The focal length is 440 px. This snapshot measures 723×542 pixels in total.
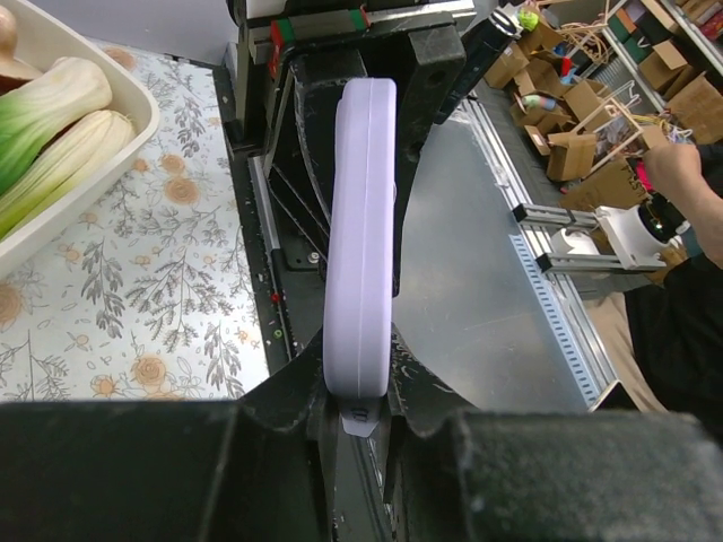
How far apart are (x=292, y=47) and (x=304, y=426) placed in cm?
10.8

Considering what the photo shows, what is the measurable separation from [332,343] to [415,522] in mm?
30

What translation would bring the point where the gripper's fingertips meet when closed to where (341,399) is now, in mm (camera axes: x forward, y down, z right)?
(-65, 4, -2)

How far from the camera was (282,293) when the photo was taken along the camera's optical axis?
52.2 cm

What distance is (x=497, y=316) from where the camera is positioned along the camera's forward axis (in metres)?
0.68

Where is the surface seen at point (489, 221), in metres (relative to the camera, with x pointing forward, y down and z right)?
(0.801, -0.097, 0.230)

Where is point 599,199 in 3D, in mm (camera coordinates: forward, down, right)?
(2579, -447, 1393)

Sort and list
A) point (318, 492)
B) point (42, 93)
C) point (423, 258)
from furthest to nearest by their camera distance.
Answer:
1. point (423, 258)
2. point (42, 93)
3. point (318, 492)

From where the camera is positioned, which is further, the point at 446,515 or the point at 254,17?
the point at 254,17

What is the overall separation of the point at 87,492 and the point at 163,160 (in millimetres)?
570

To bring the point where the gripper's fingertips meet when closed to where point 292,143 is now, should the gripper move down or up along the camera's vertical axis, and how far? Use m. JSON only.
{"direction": "up", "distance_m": 0.073}

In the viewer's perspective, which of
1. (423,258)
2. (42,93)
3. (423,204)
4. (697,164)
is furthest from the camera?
(697,164)

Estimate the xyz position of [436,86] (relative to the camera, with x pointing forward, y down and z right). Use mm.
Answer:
(152, -66, 26)

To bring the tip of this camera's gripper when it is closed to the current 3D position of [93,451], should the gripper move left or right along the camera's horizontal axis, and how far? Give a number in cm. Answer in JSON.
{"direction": "left", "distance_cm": 1.8}

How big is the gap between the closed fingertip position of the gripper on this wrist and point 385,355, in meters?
0.07

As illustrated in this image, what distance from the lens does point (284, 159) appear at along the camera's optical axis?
19.4 cm

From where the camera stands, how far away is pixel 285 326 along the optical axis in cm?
51.0

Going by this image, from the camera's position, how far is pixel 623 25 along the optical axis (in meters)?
3.53

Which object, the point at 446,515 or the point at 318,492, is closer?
the point at 446,515

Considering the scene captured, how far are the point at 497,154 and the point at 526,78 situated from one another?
2589mm

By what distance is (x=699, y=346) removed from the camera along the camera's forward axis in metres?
0.86

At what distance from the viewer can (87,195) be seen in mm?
405

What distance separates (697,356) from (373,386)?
1.03 metres

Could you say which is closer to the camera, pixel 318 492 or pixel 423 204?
pixel 318 492

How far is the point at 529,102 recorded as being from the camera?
296.7cm

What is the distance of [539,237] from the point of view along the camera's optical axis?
2.809 feet

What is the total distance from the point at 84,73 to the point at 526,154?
2.87 metres
